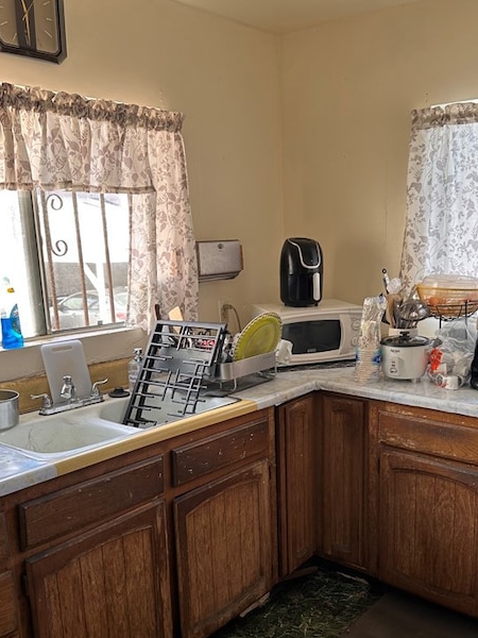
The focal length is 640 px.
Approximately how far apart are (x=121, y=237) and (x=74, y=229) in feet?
0.70

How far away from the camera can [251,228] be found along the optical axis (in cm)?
315

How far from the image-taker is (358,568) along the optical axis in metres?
2.49

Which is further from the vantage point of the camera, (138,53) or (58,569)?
(138,53)

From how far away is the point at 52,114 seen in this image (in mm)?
2267

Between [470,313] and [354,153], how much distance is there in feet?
3.35

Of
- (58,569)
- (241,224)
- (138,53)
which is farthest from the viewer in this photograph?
(241,224)

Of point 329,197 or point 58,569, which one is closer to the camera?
point 58,569

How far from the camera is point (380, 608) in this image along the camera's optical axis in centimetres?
235

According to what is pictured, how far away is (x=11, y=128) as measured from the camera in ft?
7.05

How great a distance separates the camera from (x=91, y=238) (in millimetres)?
2527

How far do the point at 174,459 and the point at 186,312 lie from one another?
34.6 inches

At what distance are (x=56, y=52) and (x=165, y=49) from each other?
543mm

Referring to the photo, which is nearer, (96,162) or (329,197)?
(96,162)

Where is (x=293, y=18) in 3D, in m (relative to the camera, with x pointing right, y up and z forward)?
(0.25, 1.34, 2.96)

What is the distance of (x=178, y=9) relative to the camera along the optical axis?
2.72m

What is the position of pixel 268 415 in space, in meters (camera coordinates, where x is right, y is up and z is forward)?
(0.11, -0.35, 2.31)

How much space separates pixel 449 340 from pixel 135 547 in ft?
4.68

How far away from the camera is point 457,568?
2.19 meters

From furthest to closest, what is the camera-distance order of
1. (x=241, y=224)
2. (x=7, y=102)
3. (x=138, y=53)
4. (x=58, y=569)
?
(x=241, y=224)
(x=138, y=53)
(x=7, y=102)
(x=58, y=569)

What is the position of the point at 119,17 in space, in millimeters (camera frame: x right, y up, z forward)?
(-447, 1130, 2514)

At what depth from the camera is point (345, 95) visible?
9.92ft

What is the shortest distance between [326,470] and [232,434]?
22.5 inches
